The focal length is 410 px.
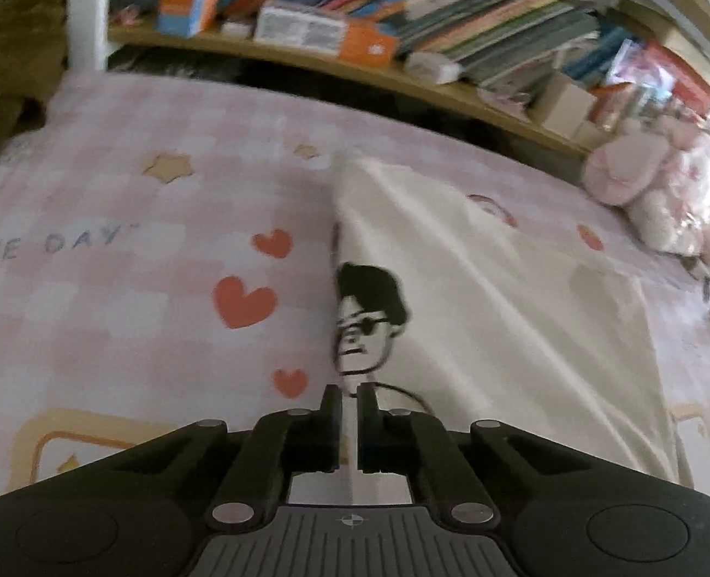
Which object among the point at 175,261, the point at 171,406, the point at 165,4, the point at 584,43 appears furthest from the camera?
the point at 584,43

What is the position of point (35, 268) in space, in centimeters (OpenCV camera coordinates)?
(-17.8, -1.2, 17.5)

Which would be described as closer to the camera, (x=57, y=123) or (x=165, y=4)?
(x=57, y=123)

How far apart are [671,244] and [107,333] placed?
1.907 feet

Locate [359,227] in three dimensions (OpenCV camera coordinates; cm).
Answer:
(0.3, -3.3, 22.2)

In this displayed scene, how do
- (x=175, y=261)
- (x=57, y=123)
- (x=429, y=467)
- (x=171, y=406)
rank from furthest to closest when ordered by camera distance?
(x=57, y=123), (x=175, y=261), (x=171, y=406), (x=429, y=467)

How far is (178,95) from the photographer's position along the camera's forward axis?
0.320m

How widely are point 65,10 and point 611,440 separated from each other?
57.7 centimetres

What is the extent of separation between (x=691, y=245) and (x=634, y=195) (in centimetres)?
11.6

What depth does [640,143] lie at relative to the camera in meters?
0.401

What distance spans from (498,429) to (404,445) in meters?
0.024

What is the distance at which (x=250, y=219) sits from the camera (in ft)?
0.809

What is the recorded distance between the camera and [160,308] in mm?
189

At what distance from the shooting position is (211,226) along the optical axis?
23.4cm

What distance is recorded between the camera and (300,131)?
1.089ft

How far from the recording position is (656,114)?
419 millimetres

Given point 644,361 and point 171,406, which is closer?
point 171,406

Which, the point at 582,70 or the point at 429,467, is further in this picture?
the point at 582,70

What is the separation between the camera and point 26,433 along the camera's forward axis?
0.126m

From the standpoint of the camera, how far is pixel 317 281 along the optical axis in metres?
0.231

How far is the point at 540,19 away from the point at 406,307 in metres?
0.438

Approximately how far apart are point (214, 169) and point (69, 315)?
0.478ft

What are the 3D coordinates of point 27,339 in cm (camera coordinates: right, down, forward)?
(-16.1, 2.4, 15.2)
